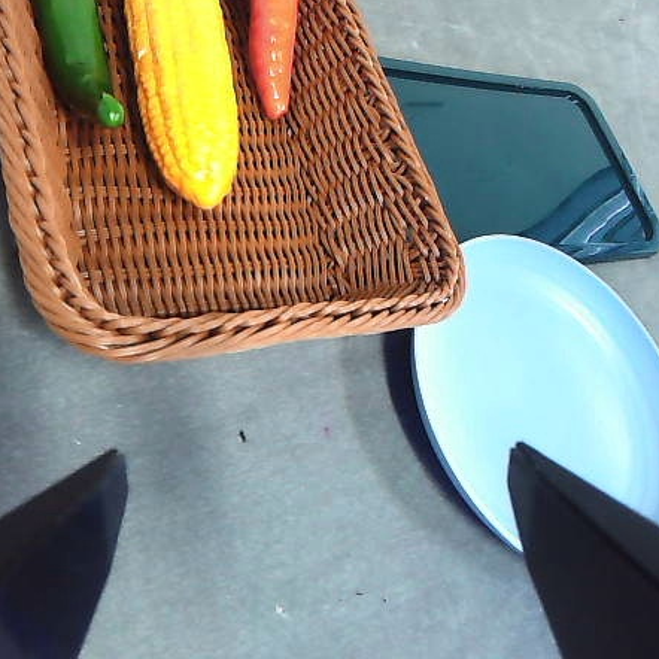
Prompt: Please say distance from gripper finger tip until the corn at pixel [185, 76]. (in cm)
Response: about 23.3 centimetres

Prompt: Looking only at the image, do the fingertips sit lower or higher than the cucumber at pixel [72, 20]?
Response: lower

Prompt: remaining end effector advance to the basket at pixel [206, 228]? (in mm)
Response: about 217 millimetres

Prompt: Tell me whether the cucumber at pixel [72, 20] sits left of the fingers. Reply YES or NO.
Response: YES

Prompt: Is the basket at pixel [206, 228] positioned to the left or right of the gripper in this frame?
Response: left

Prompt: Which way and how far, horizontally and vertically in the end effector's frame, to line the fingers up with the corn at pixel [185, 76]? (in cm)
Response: 6.2 centimetres to the left; 5.9 centimetres up

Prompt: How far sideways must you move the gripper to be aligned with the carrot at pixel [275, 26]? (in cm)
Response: 2.6 centimetres to the left

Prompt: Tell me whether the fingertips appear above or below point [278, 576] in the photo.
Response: above

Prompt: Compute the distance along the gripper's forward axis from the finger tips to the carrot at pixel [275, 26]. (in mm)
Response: about 297 millimetres

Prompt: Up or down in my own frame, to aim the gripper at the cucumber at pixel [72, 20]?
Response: up

